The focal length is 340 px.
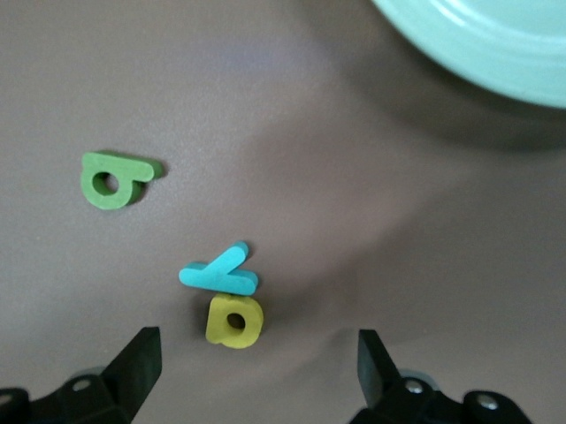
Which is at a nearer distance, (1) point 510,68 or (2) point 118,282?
(1) point 510,68

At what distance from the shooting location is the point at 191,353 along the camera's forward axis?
0.170 metres

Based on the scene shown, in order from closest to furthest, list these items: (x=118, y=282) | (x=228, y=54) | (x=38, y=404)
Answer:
(x=38, y=404), (x=228, y=54), (x=118, y=282)

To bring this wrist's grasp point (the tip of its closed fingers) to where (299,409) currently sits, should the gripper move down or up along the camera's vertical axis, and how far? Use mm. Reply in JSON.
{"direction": "down", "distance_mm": 40}

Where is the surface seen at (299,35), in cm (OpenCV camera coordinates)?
(0.6, -7.1, 13.7)

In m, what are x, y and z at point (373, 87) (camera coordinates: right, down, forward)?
(0.036, -0.051, 0.138)

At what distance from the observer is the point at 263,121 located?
145 millimetres

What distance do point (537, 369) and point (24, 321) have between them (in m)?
0.253

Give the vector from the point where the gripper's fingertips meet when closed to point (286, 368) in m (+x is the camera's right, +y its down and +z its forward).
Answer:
(0.012, 0.017, 0.005)

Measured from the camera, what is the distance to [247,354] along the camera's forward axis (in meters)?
0.168

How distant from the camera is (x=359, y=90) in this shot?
0.139m

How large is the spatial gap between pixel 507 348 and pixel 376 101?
0.422ft

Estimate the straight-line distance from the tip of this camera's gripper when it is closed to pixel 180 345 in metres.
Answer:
0.042

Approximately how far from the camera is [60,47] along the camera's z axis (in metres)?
0.145

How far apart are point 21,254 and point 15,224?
0.050ft

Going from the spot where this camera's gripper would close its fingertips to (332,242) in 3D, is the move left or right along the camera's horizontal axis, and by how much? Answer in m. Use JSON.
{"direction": "right", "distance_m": 0.032}

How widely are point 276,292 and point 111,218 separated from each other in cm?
8.4

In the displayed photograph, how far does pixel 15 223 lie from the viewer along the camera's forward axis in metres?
0.163

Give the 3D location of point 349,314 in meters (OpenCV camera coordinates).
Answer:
(0.030, 0.047, 0.160)

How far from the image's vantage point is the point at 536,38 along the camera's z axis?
12.4 cm

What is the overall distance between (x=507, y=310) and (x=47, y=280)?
219 mm

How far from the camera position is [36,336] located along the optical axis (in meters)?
0.175

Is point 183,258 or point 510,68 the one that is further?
point 183,258

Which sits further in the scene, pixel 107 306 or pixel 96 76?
pixel 107 306

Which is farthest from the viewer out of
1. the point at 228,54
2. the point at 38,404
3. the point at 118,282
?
the point at 118,282

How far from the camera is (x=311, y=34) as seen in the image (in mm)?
136

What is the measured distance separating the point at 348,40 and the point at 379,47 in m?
0.013
